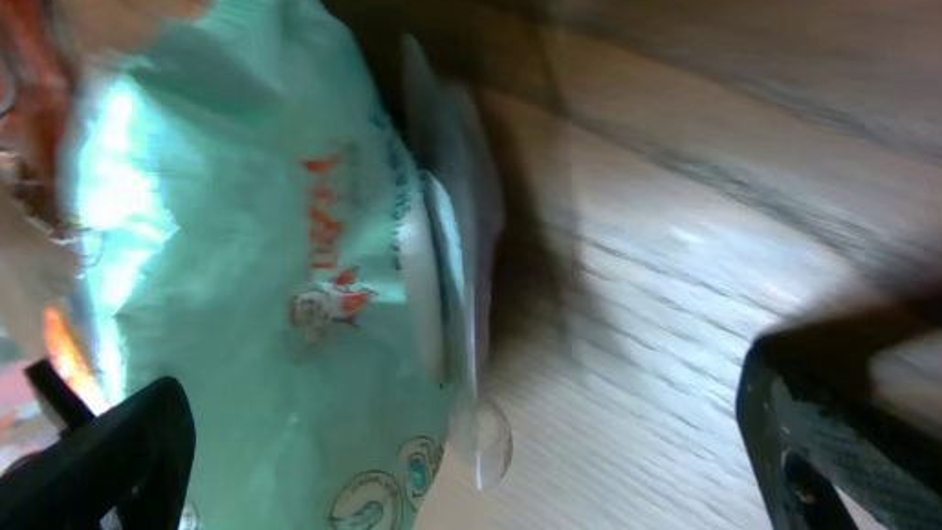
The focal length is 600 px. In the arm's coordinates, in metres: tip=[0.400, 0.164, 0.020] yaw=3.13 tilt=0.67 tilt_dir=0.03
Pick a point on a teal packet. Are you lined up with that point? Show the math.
Teal packet: at (237, 239)
Where the gripper would land, going straight down: (547, 320)
Offset right in the image ≈ -0.036 m
Offset up in the image ≈ 0.025 m
Image right, in the arm's axes = (cos(yaw), sin(yaw)) = (cos(3.13), sin(3.13)) = (-1.000, 0.012)
Image up, in the arm's axes = (-sin(yaw), cos(yaw)) = (-0.012, -1.000)
Move = offset right × image right + offset up × image up = -0.036 × (-1.000, 0.012) + 0.025 × (-0.012, -1.000) = (0.036, -0.025) m
Target = tip + move = (0.400, 0.164) + (0.036, -0.025) = (0.436, 0.139) m
Length of the move = √(0.036² + (-0.025)²) = 0.044 m
Lined up (within 0.02 m)? 0.044 ≥ 0.02, so no
